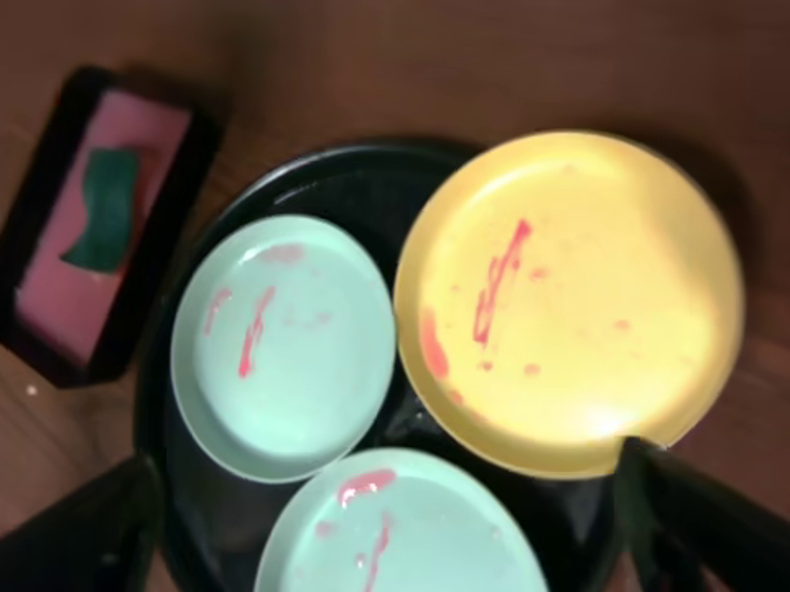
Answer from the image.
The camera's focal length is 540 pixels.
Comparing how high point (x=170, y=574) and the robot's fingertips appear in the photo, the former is lower.
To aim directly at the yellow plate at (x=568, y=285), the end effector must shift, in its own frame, down.
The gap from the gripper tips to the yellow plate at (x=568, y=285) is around 9 in.
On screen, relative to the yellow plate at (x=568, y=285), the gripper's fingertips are lower.
